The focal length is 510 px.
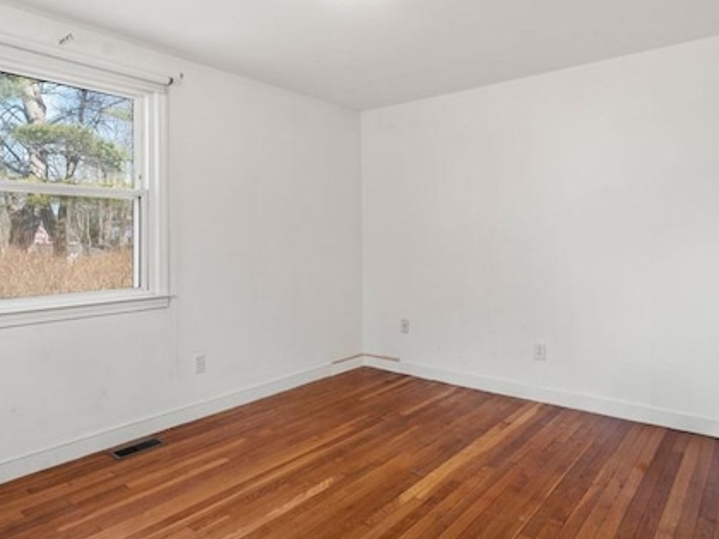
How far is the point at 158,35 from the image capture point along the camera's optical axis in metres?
2.97

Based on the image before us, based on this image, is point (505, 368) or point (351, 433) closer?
point (351, 433)

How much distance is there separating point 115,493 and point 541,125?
3663 mm

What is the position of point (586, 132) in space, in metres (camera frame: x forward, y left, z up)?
(3.74, -1.61, 0.98)

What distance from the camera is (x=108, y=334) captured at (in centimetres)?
306

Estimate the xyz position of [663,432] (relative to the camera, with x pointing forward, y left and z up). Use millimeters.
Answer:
(3445, -1923, -1027)

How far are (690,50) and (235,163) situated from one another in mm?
3100

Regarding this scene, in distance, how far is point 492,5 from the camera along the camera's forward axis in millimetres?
2708

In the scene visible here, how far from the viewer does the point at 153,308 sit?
329 cm

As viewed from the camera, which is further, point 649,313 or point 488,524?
point 649,313

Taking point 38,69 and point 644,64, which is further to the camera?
point 644,64

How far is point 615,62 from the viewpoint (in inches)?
141

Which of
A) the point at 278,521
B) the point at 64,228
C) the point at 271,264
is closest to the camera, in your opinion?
the point at 278,521

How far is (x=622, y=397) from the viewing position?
12.1ft

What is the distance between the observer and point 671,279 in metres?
3.47

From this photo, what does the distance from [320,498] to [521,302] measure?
230 centimetres

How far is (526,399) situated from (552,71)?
2.48 metres

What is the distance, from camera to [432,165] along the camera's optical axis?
454 centimetres

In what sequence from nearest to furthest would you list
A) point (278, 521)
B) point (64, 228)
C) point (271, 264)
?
point (278, 521) → point (64, 228) → point (271, 264)

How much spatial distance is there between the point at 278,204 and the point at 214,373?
142 cm

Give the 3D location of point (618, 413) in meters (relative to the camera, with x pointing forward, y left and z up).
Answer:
(3.70, -1.77, -0.98)

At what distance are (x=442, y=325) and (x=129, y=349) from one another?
101 inches

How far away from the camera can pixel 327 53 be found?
337 cm
